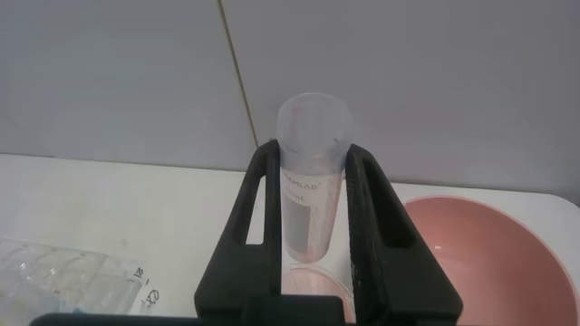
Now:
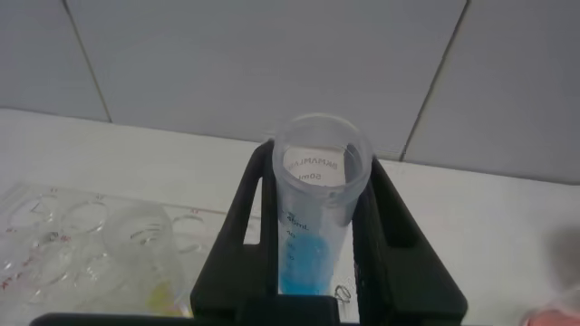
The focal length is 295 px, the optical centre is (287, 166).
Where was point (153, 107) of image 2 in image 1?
[66, 145]
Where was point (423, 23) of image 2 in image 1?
[205, 67]
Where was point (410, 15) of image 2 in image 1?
[191, 63]
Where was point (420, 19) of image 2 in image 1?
[201, 64]
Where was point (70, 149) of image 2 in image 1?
[13, 185]
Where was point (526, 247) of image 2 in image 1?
[328, 253]
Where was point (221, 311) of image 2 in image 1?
on the gripper
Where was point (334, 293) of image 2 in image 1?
[144, 297]
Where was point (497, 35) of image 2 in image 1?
[267, 69]
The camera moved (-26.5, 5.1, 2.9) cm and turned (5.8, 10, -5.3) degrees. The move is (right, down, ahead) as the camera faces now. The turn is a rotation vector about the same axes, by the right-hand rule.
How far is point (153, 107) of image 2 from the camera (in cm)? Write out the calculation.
Same point in image 1: (66, 145)
Lens distortion: small
With the camera's turn undone = (66, 145) rotated by (-5.8, -10, 5.3) degrees = (-23, 148)
Parallax in x = -23 - 153 = -176 px
Pixels from centre = -23 - 287 = -310 px
Depth = (focal length × move right - pixels from centre × move ahead) / parallax = (295 × (-26.5) - (-310) × 2.9) / (-176) = (-7817.5 - (-899)) / (-176) = -6918.5 / (-176) = 39.3 cm
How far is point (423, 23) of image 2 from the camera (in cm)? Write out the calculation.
Same point in image 1: (205, 67)
Lens distortion: small
With the camera's turn undone = (205, 67) rotated by (-5.8, -10, 5.3) degrees = (158, 84)
Parallax in x = 158 - 423 = -265 px
Pixels from centre = 158 - 287 = -129 px
Depth = (focal length × move right - pixels from centre × move ahead) / parallax = (295 × (-26.5) - (-129) × 2.9) / (-265) = (-7817.5 - (-374.1)) / (-265) = -7443.4 / (-265) = 28.1 cm
